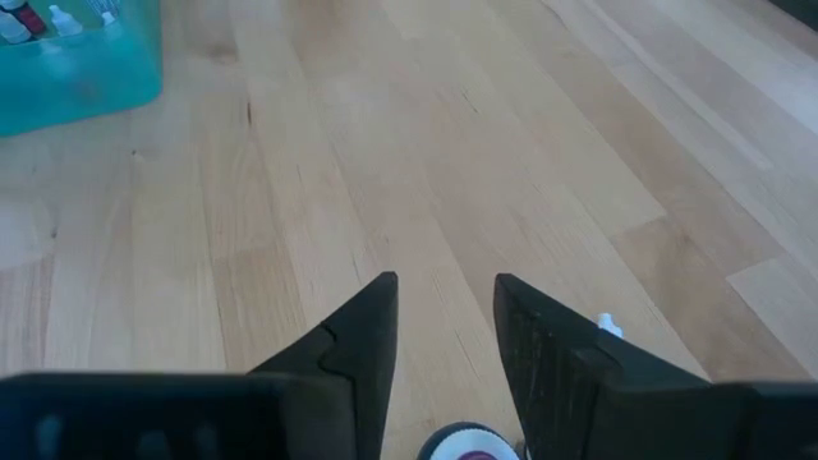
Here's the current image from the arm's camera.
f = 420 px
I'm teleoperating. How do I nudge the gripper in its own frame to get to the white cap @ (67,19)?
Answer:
28.1 cm to the left, 9.5 cm up, 26.7 cm forward.
